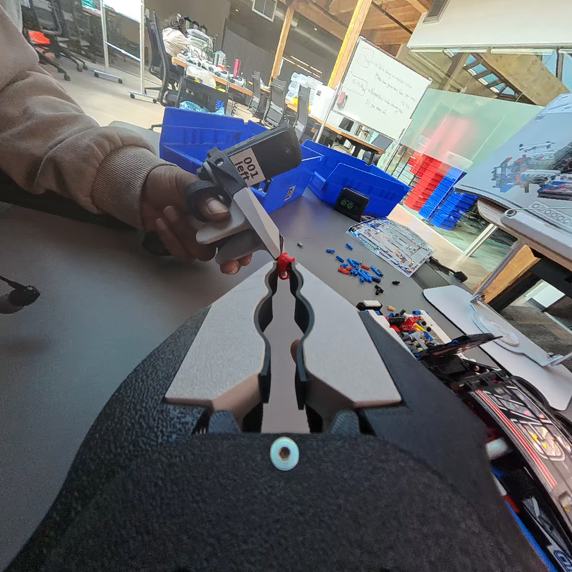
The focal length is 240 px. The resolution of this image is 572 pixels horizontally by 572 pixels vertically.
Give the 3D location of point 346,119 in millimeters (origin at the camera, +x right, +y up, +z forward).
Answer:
(1031, 2853, 4123)

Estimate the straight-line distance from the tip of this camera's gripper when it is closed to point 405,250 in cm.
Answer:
46.0

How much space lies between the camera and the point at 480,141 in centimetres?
372.7

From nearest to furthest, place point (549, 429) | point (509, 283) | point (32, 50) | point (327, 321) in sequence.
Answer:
point (327, 321), point (549, 429), point (32, 50), point (509, 283)

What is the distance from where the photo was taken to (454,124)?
4089 mm

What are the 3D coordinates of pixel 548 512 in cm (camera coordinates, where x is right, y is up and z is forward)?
(14.3, -12.3, 13.1)

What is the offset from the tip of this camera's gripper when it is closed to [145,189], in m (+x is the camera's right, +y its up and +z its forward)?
(-0.137, 0.080, 0.081)

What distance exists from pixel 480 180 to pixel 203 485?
54.2cm

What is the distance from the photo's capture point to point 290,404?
0.628ft

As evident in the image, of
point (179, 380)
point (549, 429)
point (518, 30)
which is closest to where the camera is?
point (179, 380)

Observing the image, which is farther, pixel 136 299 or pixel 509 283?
pixel 509 283

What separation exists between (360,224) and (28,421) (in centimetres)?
56.7

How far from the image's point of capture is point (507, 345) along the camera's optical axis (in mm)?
377

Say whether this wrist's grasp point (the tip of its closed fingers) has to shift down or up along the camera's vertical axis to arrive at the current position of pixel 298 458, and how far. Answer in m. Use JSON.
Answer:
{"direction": "down", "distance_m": 0.050}

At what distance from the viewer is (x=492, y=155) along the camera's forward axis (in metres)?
0.414

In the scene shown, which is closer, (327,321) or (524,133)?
(327,321)

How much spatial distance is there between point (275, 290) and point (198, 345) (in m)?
0.055

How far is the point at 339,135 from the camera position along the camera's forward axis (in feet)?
10.533

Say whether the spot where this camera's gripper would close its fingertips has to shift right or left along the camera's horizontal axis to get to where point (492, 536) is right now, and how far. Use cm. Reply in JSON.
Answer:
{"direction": "right", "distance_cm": 3.4}

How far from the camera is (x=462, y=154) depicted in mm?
3973

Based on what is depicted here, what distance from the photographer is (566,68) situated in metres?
3.314

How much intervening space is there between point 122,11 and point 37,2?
3.142 ft

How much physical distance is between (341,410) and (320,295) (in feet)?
0.157

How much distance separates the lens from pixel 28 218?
243mm

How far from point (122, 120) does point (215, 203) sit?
11.819 feet

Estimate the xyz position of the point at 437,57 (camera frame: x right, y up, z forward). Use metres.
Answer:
(2.852, 4.310, 4.518)

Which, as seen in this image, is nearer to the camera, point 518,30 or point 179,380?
point 179,380
